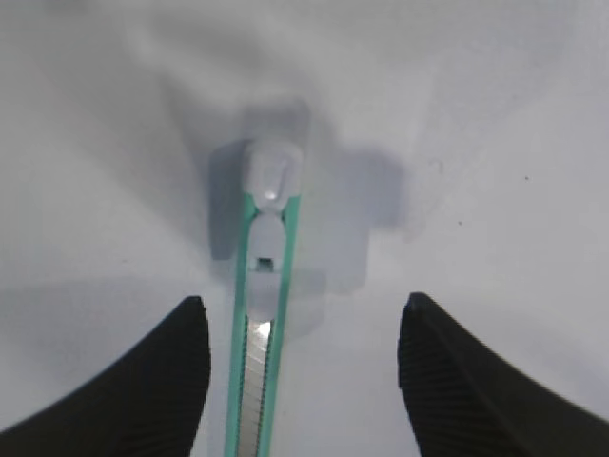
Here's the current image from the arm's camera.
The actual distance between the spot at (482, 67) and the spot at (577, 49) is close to 24 millimetres.
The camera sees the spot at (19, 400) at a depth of 148 millimetres.
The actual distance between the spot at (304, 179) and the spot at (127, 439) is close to 77 millimetres.
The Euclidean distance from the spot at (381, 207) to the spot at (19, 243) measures 100 millimetres.
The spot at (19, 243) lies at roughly 128 millimetres from the camera.
